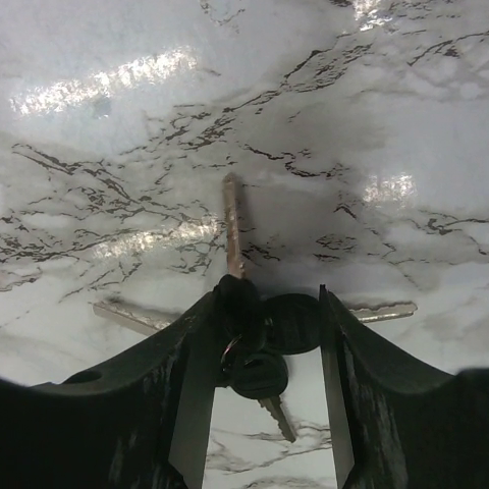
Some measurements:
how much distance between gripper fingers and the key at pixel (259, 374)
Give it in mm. About 36 millimeters from the key at pixel (259, 374).
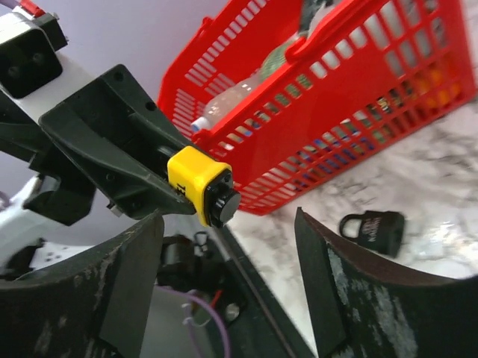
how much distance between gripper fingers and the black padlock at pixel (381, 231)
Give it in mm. About 278 millimeters from the black padlock at pixel (381, 231).
